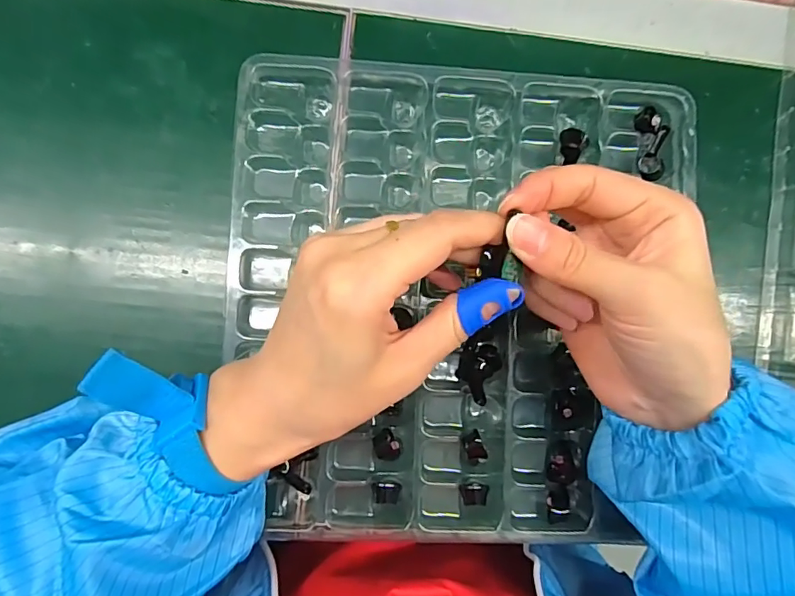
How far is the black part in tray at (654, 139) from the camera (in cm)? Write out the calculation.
Edges: (650, 105), (654, 182)
Physical span ~ 4.4 cm
Span in pixels = sqrt((654 - 650)**2 + (182 - 105)**2) = 77 px
Focal length ~ 490 px
Distance = focal length * physical span / span in pixels = 490 * 4.4 / 77 = 28.0 cm
